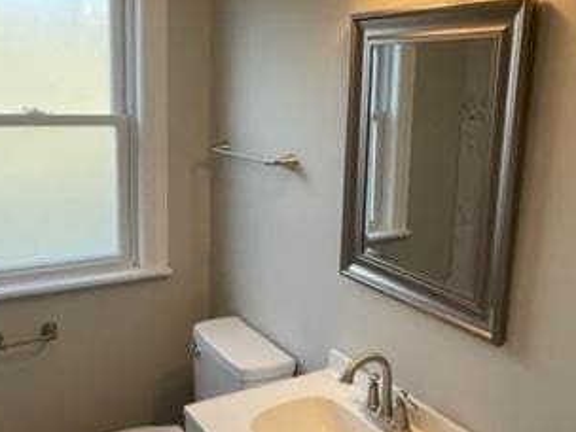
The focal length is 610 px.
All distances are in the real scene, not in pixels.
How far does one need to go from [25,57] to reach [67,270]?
0.78 meters

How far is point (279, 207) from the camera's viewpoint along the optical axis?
208 cm

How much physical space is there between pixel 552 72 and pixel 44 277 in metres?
1.87

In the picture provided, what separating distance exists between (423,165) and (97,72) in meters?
1.38

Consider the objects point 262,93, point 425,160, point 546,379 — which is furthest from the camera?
point 262,93

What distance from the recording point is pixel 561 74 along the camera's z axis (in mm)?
1153

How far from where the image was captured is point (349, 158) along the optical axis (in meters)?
1.69

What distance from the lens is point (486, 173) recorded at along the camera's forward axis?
51.5 inches

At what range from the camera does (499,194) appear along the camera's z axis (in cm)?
127

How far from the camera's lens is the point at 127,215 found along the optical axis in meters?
2.42

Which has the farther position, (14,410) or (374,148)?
(14,410)

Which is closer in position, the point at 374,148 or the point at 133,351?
the point at 374,148

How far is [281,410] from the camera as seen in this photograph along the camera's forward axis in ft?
5.38

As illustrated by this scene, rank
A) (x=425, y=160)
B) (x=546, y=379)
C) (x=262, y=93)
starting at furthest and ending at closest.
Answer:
(x=262, y=93) > (x=425, y=160) > (x=546, y=379)

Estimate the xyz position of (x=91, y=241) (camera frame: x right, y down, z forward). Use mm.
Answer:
(-760, 99, 2389)

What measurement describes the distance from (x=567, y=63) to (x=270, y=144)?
1.12 meters

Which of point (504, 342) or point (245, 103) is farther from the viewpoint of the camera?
point (245, 103)

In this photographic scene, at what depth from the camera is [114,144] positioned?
2352mm

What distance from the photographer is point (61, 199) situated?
2.30 m

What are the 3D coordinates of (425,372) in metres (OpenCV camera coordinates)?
(0.35, 0.40, 1.54)

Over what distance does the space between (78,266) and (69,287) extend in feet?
0.37

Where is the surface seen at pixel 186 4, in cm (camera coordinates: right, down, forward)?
(-38, -81, 232)

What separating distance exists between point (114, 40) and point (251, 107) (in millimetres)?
596
